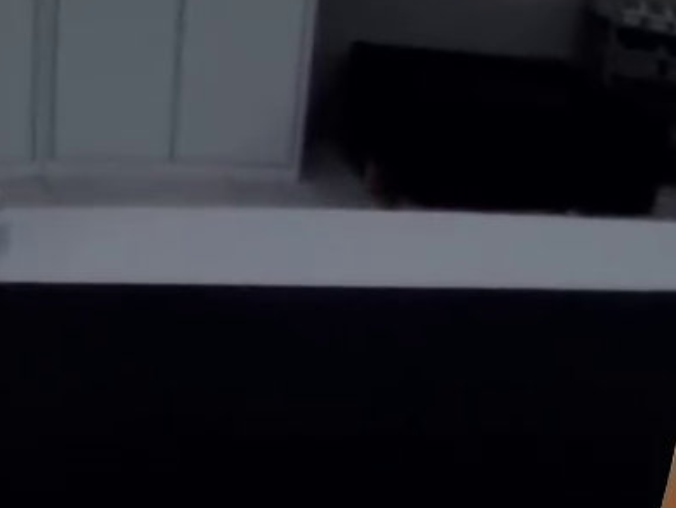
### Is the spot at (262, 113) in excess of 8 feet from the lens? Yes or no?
Yes.

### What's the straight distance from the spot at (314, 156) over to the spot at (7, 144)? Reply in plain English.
My estimate is 4.2 feet.

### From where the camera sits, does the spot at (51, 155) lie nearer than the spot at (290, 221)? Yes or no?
No.

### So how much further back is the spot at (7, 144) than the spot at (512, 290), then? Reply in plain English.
7.9 feet farther.

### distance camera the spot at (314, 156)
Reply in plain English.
13.0 feet.

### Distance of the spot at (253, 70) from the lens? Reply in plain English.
Around 11.2 feet.

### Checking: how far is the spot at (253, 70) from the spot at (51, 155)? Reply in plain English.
Straight line: 2.7 feet.

